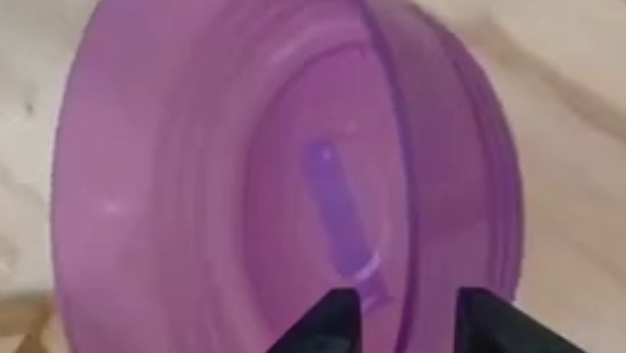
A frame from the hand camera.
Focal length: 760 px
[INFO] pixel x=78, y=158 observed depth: 19 cm
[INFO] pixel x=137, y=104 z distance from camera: 19 cm
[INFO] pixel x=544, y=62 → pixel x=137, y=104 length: 19 cm
